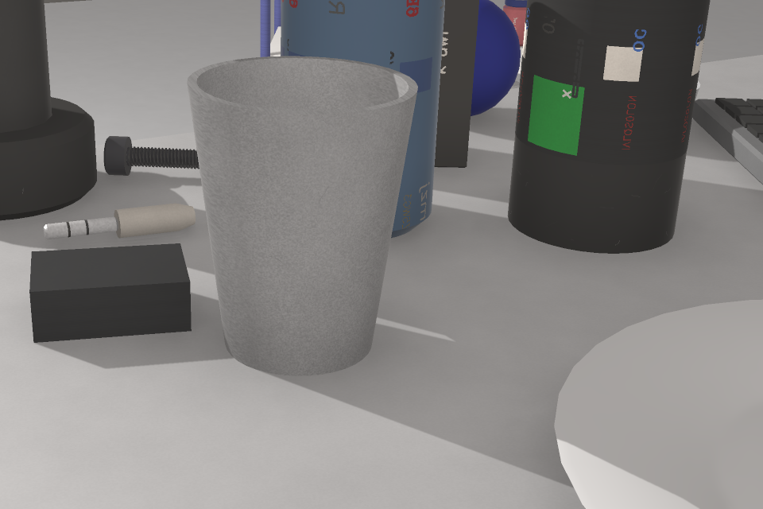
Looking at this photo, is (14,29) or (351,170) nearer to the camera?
(351,170)

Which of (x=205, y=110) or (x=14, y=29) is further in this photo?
(x=14, y=29)

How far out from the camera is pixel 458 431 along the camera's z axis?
1.151 feet

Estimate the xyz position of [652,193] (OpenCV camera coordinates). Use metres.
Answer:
(0.115, -0.026, 0.485)

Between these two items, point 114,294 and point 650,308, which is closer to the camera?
point 114,294

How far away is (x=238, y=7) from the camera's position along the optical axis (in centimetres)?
490.6

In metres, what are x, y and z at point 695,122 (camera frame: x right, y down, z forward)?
(0.191, -0.080, 0.693)

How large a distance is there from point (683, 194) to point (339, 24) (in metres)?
0.21

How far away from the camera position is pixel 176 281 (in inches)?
15.65

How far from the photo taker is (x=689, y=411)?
35.3 cm

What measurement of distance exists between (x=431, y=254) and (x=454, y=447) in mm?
150

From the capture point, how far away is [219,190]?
1.170 feet

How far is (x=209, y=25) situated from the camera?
14.896 feet

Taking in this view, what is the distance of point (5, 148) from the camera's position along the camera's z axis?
0.48 m

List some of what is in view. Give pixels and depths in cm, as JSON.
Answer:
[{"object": "bolt", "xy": [129, 157], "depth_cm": 55.1}, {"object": "plug", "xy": [129, 222], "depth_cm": 47.7}]

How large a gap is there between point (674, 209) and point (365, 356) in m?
0.18

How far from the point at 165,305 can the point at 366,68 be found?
0.355 ft

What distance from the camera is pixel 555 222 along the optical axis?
19.38 inches
